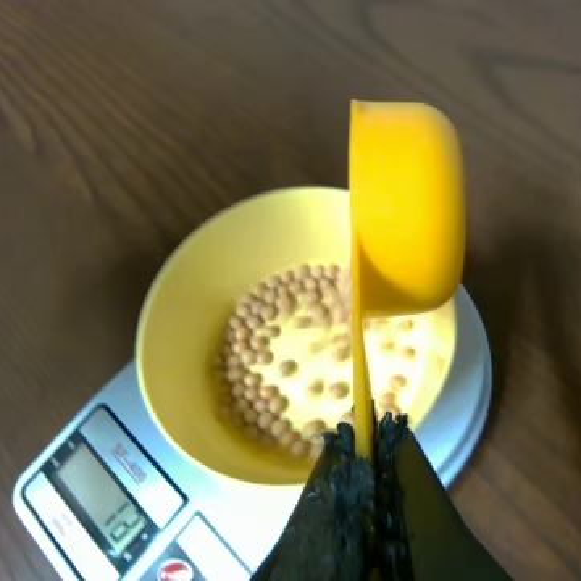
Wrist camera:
[request] For a person standing where the camera is and facing the same way, which hand, right or left, is farther from the display?
[reply] right
[request] If the display were slid straight up to the top edge of the photo, would it still be in the left half?
[reply] yes
